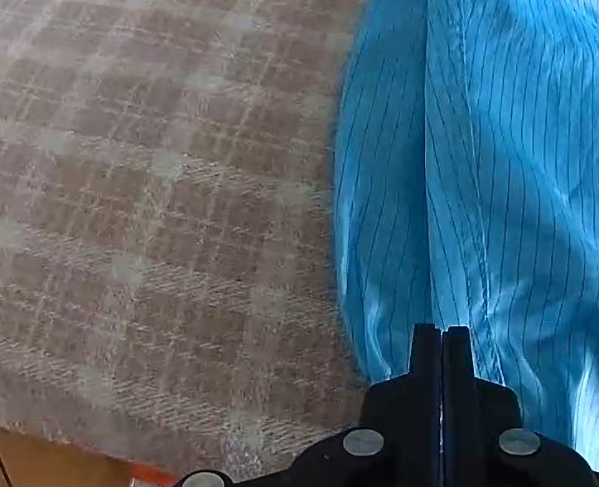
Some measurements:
The spot at pixel (554, 349) or the spot at pixel (446, 377), farther from camera?
spot at pixel (554, 349)
The spot at pixel (348, 443) or the spot at pixel (495, 145), farther from camera?
spot at pixel (495, 145)
What's the range from the camera to the spot at pixel (569, 289) in m?
0.140
Give an estimate of the distance between the spot at pixel (569, 289) and the spot at pixel (554, 349). Answer in m.
0.020
